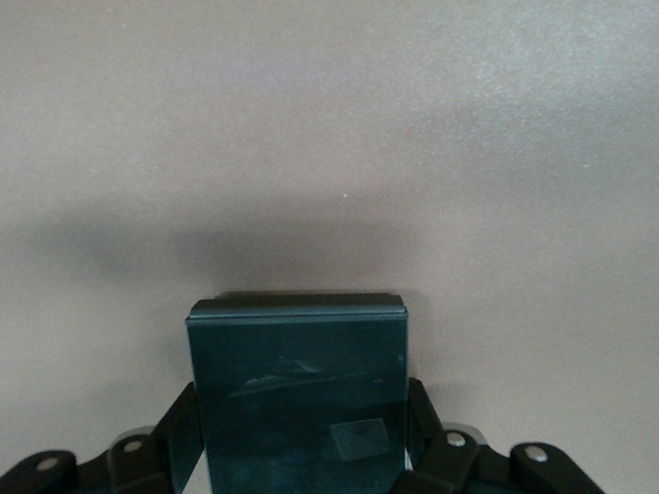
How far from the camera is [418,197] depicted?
13.1 cm

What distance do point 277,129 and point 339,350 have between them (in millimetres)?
74

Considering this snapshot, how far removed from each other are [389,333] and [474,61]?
8.8 cm

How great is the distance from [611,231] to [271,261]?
11.4cm

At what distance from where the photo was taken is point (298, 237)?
137 mm

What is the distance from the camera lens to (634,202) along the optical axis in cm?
12.7

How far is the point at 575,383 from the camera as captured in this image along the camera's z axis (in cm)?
14.3

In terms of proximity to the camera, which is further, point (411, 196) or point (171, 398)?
point (171, 398)

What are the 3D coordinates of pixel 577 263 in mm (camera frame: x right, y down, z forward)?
(82, 5, 133)

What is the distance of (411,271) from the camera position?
0.451 ft

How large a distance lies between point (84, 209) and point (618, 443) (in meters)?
0.212

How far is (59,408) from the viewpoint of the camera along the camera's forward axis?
0.522 ft

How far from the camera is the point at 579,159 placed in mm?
125

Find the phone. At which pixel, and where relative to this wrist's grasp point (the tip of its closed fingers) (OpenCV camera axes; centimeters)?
(298,401), offset (0.0, -1.0, -3.4)

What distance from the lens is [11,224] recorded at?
0.467 ft

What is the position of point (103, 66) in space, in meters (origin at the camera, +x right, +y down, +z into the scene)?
(-0.074, -0.059, 0.128)
